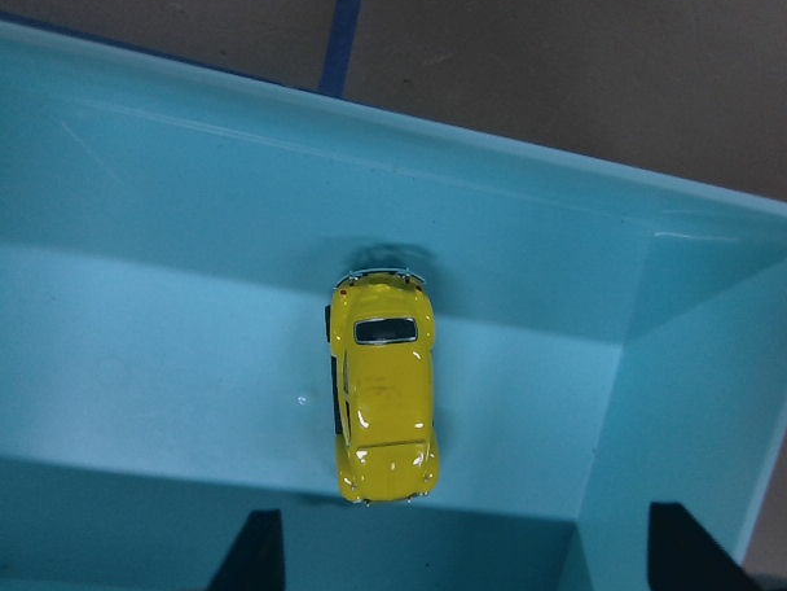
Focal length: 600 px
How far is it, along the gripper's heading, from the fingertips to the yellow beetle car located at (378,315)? 9.0 centimetres.
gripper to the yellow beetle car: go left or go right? Left.
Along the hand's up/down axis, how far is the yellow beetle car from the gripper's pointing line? 4.5 centimetres up.
